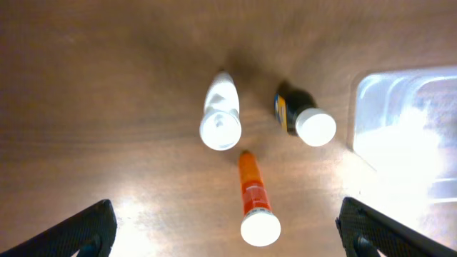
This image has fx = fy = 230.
Give the dark bottle's coordinates in the camera frame, in inches, with axes x right, y down, z forward. (2.6, -0.2, 7.7)
